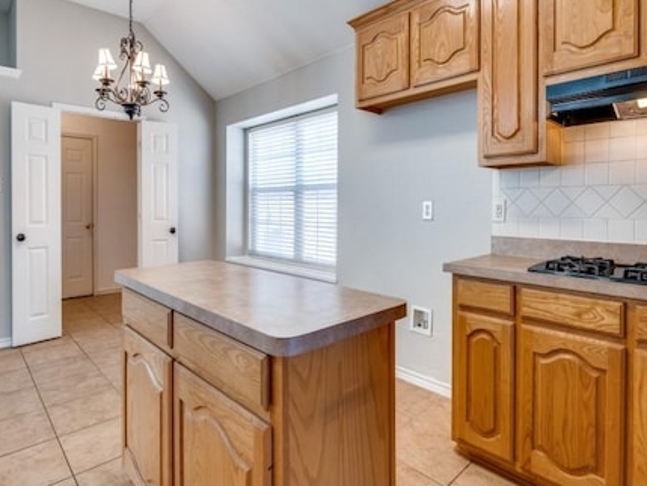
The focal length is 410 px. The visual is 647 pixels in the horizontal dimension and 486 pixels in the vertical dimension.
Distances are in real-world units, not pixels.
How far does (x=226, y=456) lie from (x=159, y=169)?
3.62 meters

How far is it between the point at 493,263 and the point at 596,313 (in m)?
0.48

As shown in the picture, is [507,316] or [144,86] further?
[144,86]

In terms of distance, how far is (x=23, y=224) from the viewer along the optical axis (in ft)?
11.1

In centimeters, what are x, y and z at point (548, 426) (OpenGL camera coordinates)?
(89, -72, -173)

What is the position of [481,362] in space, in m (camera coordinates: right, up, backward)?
(0.70, -0.52, -1.90)

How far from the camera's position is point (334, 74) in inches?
125

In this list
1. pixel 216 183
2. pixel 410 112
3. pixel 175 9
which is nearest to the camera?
pixel 410 112

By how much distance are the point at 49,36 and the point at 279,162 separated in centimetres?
236

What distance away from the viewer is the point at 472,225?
8.04 feet

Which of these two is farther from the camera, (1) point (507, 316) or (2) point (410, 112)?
(2) point (410, 112)

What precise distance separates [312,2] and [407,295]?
7.15 feet

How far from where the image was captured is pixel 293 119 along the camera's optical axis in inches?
156

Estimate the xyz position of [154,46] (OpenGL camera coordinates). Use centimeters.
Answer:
(-179, 209, -406)

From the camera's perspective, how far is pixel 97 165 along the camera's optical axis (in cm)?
518

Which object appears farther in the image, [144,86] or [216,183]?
[216,183]

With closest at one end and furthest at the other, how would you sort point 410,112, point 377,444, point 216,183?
point 377,444
point 410,112
point 216,183

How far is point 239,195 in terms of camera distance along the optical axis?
4654 millimetres

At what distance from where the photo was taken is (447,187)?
8.36 ft

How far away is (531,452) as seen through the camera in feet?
5.88

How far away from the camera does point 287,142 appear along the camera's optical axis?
4.08m

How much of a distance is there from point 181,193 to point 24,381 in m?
2.27

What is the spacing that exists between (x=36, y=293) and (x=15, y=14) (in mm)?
2407
